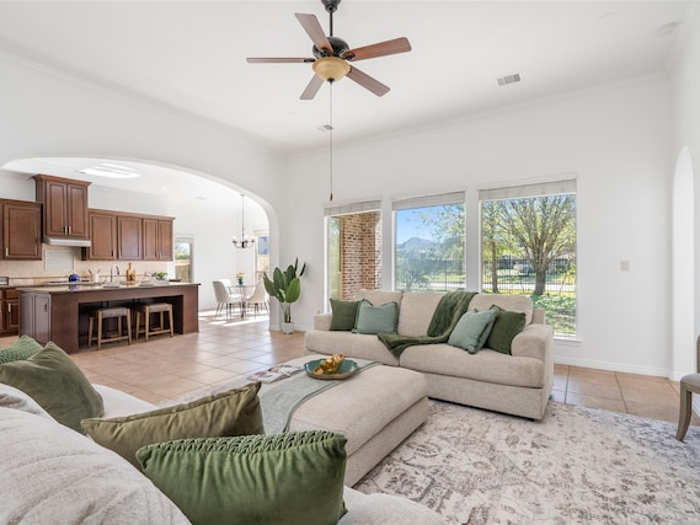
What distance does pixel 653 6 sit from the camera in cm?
297

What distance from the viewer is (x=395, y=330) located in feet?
13.4

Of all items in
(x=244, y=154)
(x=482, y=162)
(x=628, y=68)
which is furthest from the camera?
(x=244, y=154)

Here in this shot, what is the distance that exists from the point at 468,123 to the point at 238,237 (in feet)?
26.3

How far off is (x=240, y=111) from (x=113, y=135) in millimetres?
1528

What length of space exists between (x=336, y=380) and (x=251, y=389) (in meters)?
1.42

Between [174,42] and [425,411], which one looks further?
[174,42]

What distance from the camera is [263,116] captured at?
16.5ft

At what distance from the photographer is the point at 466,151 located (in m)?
5.15

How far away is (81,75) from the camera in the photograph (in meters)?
3.91

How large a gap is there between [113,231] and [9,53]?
5202 mm

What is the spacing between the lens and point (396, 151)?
5757 millimetres

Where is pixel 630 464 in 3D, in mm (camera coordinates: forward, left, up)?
(2295, -1707, -1229)

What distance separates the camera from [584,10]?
118 inches

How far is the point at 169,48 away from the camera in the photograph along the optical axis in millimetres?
3398

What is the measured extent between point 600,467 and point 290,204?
5.79 metres

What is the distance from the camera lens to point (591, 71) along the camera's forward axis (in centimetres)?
397

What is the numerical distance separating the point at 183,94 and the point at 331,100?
1.74m

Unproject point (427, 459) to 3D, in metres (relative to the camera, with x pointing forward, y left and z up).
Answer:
(2.32, -0.48, -1.23)

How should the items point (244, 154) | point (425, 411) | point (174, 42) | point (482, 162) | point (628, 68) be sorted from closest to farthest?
point (425, 411) < point (174, 42) < point (628, 68) < point (482, 162) < point (244, 154)

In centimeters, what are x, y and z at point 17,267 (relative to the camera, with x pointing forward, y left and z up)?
(696, 634, -9)

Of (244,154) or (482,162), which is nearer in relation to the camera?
(482,162)

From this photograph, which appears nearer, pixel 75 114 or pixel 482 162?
pixel 75 114
